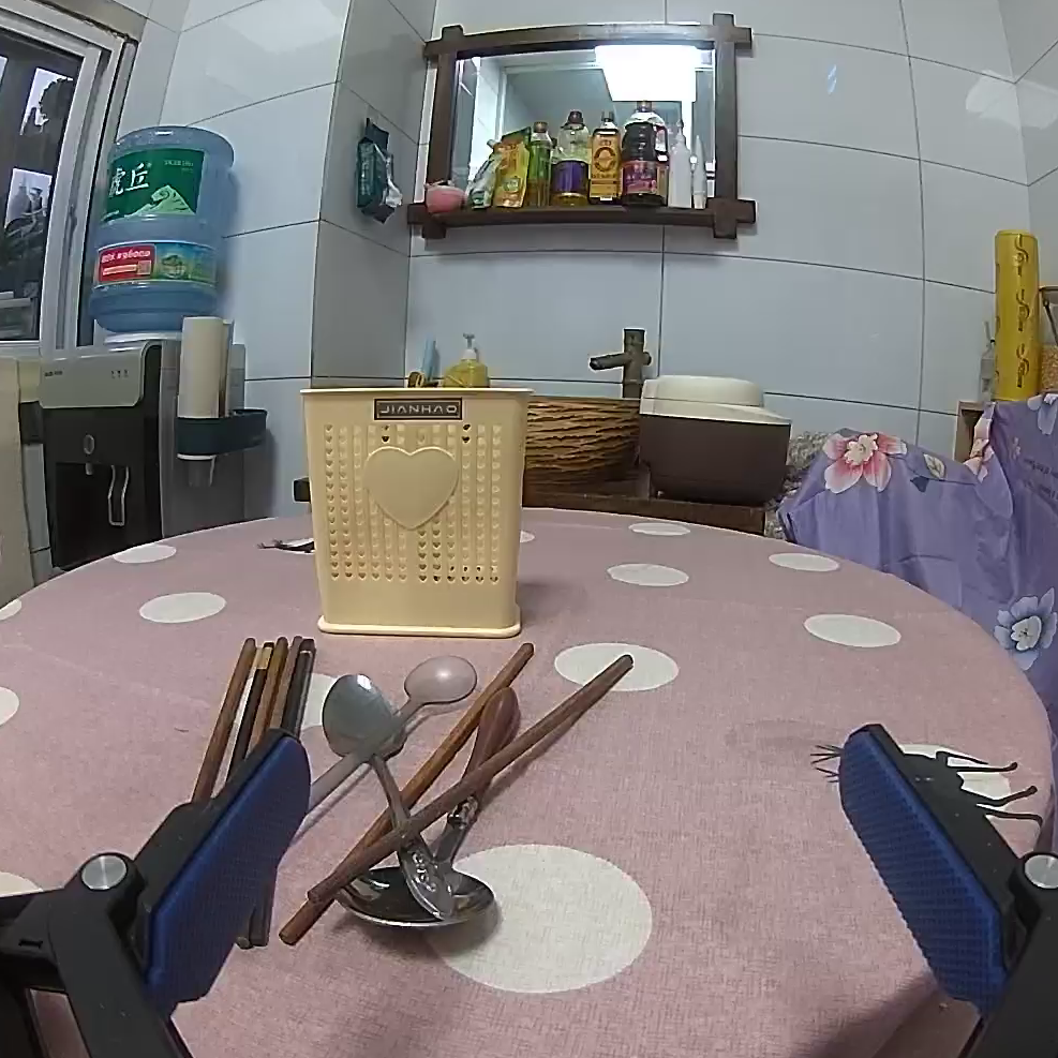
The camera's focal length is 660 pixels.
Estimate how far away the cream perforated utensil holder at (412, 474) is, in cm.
41.1
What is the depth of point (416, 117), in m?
1.32
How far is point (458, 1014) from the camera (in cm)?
13.9
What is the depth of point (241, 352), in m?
1.12
